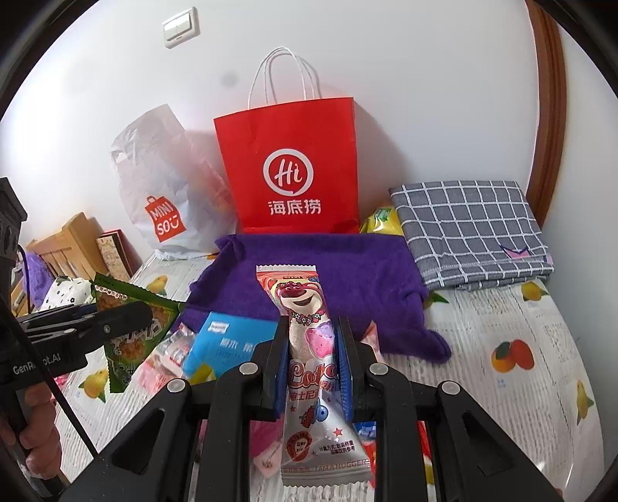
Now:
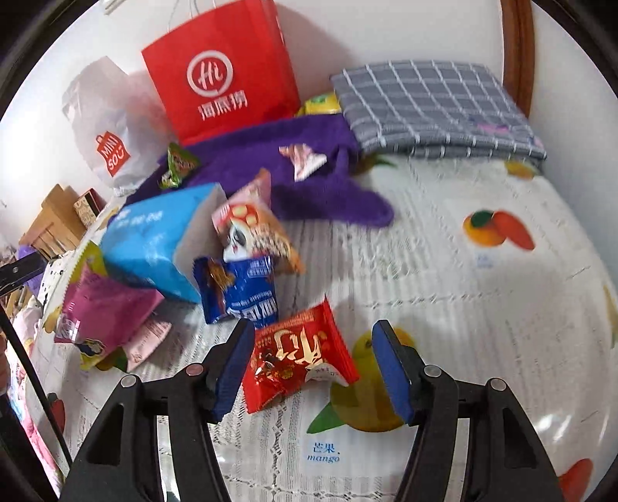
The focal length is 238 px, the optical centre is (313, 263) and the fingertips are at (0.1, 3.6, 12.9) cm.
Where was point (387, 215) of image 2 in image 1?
[447, 355]
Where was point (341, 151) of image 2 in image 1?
[415, 296]
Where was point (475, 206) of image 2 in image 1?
[500, 338]
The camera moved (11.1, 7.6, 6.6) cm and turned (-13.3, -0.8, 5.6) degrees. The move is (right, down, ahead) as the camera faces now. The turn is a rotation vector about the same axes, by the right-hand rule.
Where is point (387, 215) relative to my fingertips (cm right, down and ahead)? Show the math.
Same point in image 1: (447, 355)
Lens distortion: too large to triangulate
Depth by eye ~ 18.6 cm
Right of the camera ~ 6.1 cm
Down from the camera ~ -3.9 cm
From the fingertips = (right, down, depth) - fingertips = (6.1, -3.9, 18.6) - (0.1, 3.6, 12.9) = (6.0, -7.5, 5.7) cm
Between the fingers? no
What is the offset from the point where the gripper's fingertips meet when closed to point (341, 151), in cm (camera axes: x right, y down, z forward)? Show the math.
Same point in image 1: (415, 296)
Lens distortion: too large to triangulate
Depth by eye ~ 22.1 cm
Right of the camera ~ 2.8 cm
Down from the camera ~ -11.2 cm
From the fingertips = (right, down, depth) - fingertips = (2.8, -11.2, 22.1) - (0.1, 3.6, 12.9) = (2.7, -14.8, 9.2) cm
Between the fingers? no
